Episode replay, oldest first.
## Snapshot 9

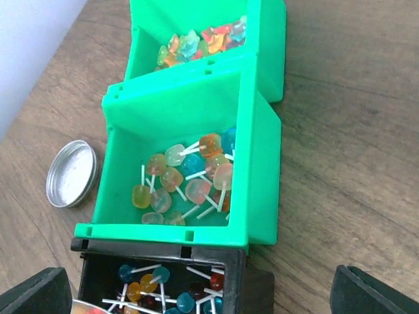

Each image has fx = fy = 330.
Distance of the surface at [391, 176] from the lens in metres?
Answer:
0.220
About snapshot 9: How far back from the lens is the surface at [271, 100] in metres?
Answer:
0.278
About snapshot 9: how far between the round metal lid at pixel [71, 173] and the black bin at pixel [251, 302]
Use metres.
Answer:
0.298
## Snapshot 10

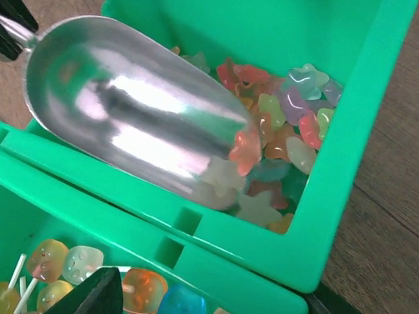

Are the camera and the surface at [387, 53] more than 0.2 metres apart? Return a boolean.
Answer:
False
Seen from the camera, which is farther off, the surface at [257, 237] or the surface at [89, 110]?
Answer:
surface at [89, 110]
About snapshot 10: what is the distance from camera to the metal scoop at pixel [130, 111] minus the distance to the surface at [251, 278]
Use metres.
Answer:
0.070
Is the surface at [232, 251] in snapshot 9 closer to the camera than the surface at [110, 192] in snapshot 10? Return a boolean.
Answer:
False
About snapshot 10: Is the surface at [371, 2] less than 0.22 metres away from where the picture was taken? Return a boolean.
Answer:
True
